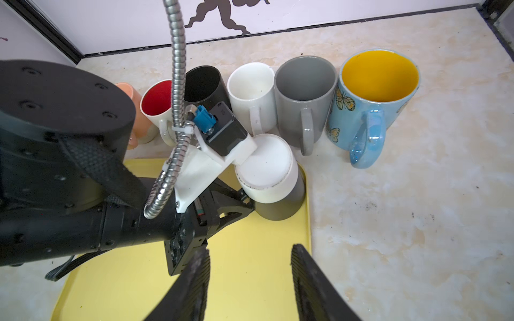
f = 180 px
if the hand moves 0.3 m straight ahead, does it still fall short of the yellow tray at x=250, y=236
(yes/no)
No.
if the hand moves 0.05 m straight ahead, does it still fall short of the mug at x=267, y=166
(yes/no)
Yes.
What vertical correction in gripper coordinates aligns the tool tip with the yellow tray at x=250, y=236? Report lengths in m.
Down by 0.140 m.
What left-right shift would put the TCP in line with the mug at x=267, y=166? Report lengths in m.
Right by 0.022 m.
